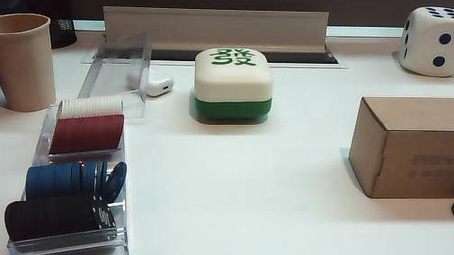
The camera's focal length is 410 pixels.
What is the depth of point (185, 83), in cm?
54.7
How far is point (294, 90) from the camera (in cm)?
54.0
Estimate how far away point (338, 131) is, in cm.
45.1
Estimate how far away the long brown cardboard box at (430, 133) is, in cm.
36.1
